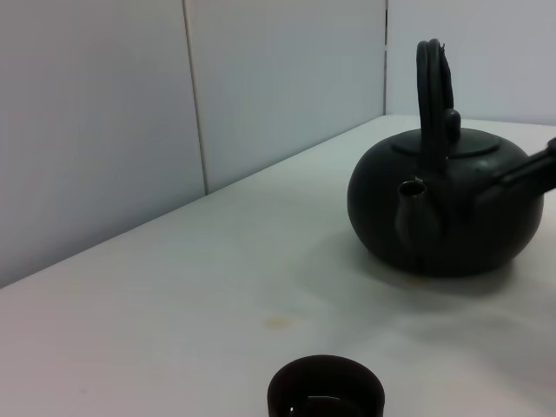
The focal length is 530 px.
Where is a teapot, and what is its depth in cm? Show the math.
Position in the image: (445, 197)
Endpoints: (387, 138), (541, 218)
Size in the image = sqrt((541 - 387)^2 + (218 - 138)^2) = 174 px
Actual size ≈ 11.5 cm
Distance = focal length * actual size / size in the image = 530 * 11.5 / 174 = 35.0 cm
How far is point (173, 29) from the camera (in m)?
0.488
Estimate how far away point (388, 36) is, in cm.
79.4
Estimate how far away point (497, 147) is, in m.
0.348
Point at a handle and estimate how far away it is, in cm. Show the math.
Position in the image: (435, 93)
Endpoints: (433, 39), (437, 172)
Size in the image = sqrt((437 - 433)^2 + (172 - 39)^2) = 133 px
Actual size ≈ 9.2 cm
Distance = focal length * actual size / size in the image = 530 * 9.2 / 133 = 36.7 cm
